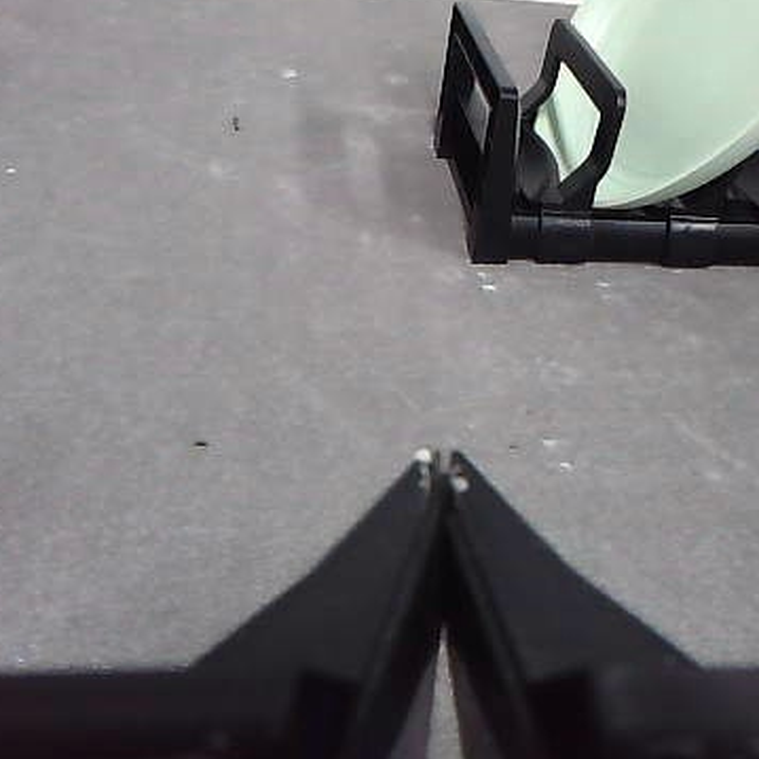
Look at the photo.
How much space is there between your fingertips and the green plate at x=736, y=7? A rough figure will do. Reply in plain English. Distance from the claw tips to the green plate at x=736, y=7 is estimated at 39 cm.
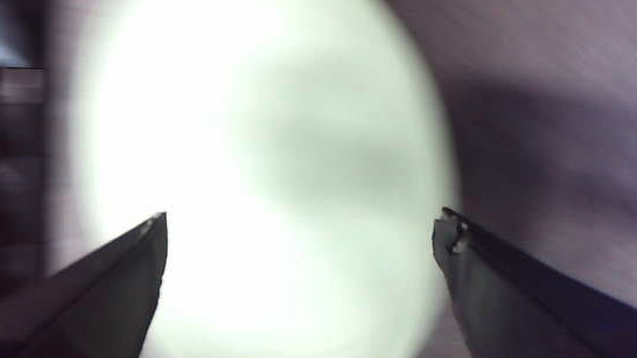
How much space is there between your fingertips and the plate at x=261, y=156? A rough figure will do. Reply in plain English. Distance from the claw tips to the plate at x=261, y=156 is estimated at 10 cm.
